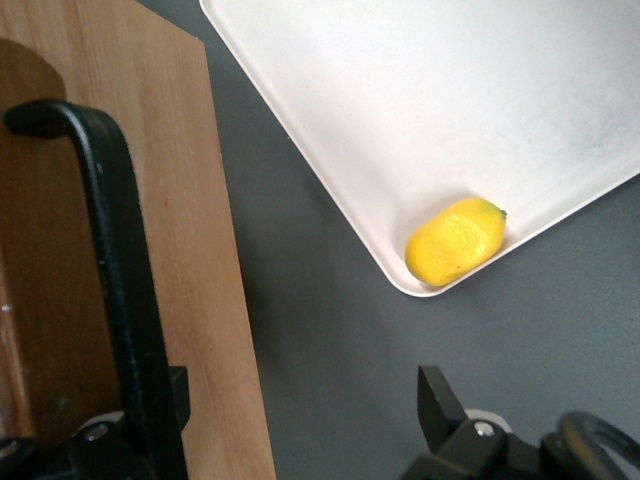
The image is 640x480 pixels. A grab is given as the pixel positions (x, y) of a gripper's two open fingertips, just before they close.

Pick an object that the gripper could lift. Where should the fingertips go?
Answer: [[430, 202], [481, 275]]

